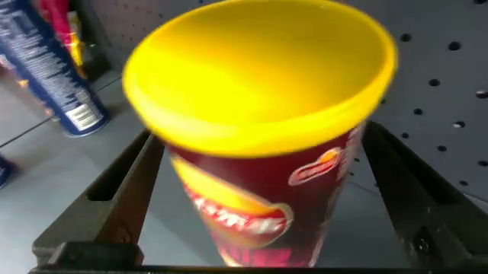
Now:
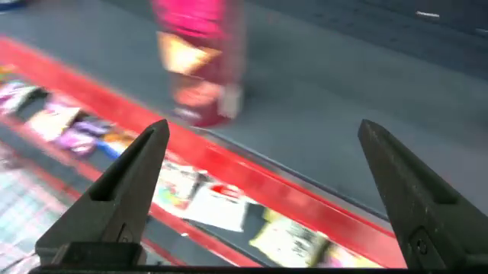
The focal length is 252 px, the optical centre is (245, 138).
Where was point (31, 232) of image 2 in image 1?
out of view
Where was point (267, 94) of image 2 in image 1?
out of view
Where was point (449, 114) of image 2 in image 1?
out of view
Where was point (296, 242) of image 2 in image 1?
out of view
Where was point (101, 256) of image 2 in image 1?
on the gripper
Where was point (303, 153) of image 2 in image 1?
out of view
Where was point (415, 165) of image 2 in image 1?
on the gripper
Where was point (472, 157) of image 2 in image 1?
out of view
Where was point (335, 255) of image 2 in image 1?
out of view
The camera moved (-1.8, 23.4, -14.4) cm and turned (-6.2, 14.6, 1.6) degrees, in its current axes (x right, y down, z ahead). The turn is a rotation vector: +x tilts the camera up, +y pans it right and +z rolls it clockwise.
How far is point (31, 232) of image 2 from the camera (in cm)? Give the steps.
Same point in image 1: out of view, so can't triangulate
Depth by eye: about 103.3 cm
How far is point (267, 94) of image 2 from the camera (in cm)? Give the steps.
Same point in image 1: out of view, so can't triangulate
Depth by eye: about 30.9 cm
